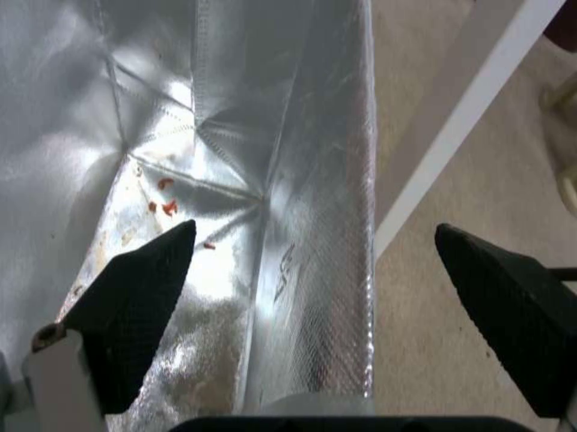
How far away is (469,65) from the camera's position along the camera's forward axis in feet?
0.68

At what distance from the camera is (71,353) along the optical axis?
0.06 meters

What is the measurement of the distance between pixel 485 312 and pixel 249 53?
0.23m

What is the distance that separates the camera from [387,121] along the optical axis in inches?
21.33

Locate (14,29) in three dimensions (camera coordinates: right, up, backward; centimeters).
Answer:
(-20.3, 10.6, -21.6)

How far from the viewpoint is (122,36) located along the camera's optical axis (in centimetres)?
26.4

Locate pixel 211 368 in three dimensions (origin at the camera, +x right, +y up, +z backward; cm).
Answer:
(-7.7, -11.3, -29.2)

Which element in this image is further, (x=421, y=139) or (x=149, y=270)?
(x=421, y=139)

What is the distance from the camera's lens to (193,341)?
0.972ft

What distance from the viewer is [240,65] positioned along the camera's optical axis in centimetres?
26.6

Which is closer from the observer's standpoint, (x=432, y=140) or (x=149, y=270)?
(x=149, y=270)

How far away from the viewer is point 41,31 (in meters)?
0.23

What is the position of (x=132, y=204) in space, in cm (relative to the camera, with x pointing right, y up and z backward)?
(-18.3, 1.2, -34.2)

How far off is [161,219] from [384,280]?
28.2 cm

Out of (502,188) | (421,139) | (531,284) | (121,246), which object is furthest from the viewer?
(502,188)

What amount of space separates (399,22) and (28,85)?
76.0 cm

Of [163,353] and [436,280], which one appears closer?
[163,353]

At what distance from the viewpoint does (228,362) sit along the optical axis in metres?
0.30

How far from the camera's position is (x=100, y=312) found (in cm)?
7.0

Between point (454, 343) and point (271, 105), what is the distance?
0.31 meters

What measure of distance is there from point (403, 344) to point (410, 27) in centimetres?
64.4

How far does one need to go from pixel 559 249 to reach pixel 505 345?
574mm

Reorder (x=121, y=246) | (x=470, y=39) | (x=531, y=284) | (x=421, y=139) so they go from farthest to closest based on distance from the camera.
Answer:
(x=121, y=246) → (x=421, y=139) → (x=470, y=39) → (x=531, y=284)
